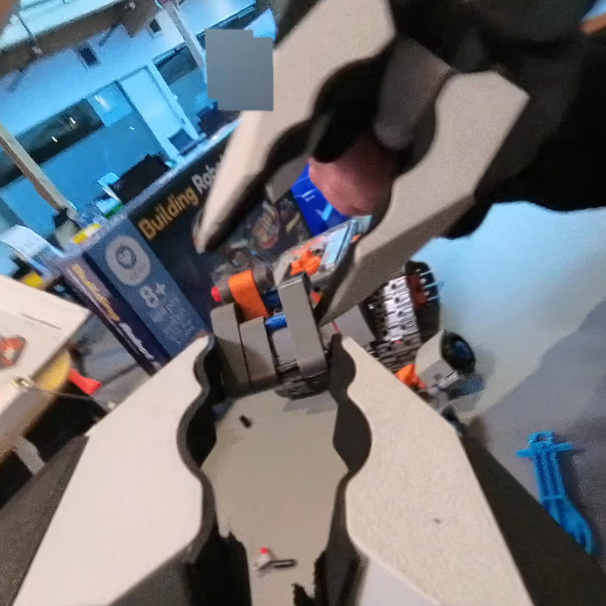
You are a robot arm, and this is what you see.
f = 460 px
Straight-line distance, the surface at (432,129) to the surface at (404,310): 0.238m.
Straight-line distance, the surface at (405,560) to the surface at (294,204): 0.634m.
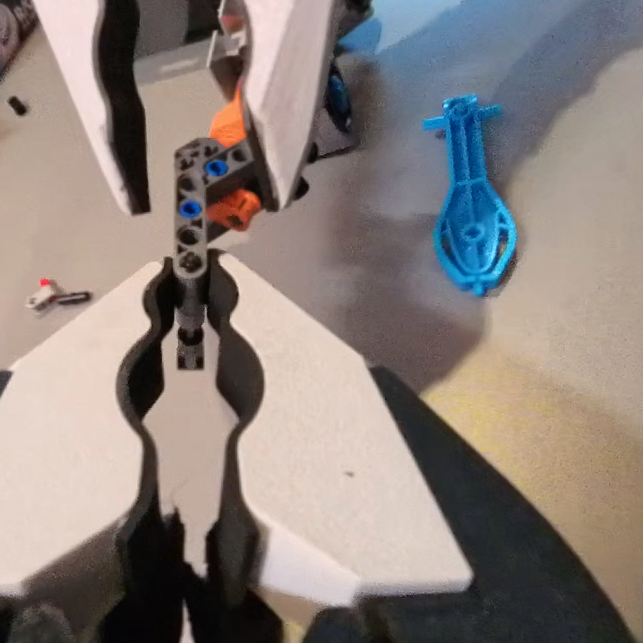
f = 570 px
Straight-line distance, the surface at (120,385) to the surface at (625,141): 0.213m.
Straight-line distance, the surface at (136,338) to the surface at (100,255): 0.188m.
